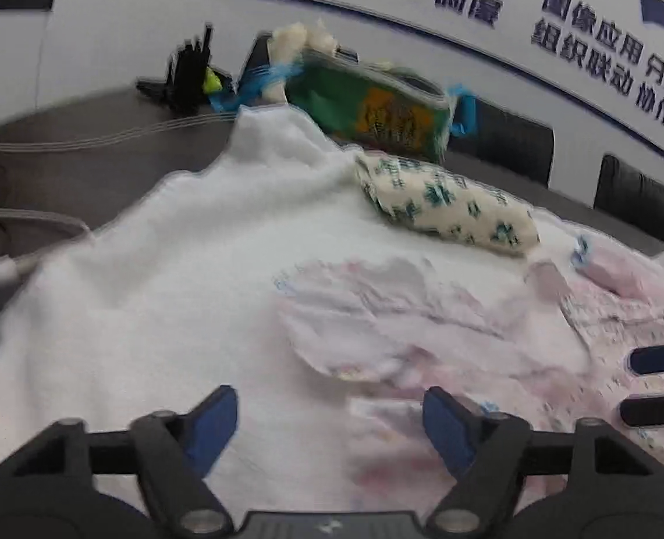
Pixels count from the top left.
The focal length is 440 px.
1. What's the z-distance of the white towel at x=146, y=289 from the camera (meters)? Round it. Use a full sentence.
Looking through the camera, the white towel at x=146, y=289 is about 0.2 metres away.
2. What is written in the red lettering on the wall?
The wall lettering is dark blue, not red.
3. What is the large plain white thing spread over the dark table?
It is a large white cloth covering much of the table.
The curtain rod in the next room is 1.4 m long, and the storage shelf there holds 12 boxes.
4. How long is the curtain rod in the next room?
1.4 m
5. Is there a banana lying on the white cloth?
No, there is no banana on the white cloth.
